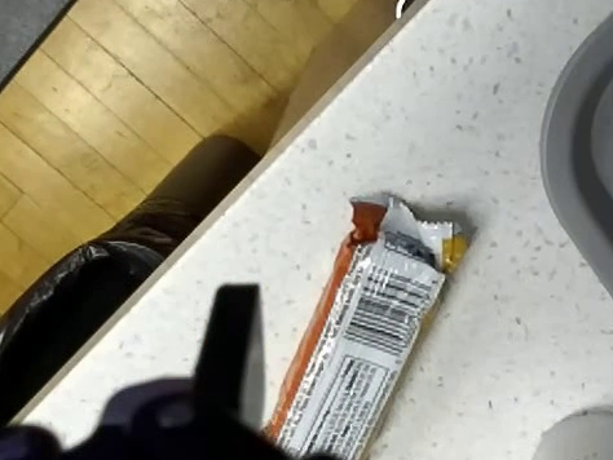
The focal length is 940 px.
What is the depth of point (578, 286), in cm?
37.5
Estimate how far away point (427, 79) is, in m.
0.35
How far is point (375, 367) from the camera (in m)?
0.36
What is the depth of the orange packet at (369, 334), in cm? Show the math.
Real size: about 4.0 cm
Opposite edges: (314, 313), (412, 351)
Apparent size = sqrt((412 - 314)^2 + (351 - 313)^2) = 105 px
Depth = focal length * real size / apparent size = 940 * 4.0 / 105 = 35.8 cm
